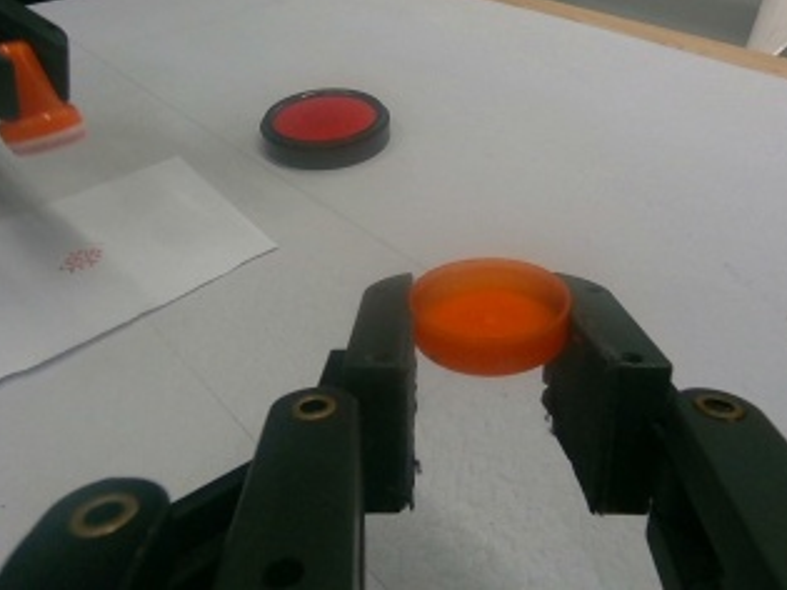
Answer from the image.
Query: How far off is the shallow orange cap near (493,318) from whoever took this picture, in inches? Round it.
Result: The shallow orange cap near (493,318) sits about 4 inches away.
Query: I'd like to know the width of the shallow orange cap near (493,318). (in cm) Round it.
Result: I'd estimate 3 centimetres.
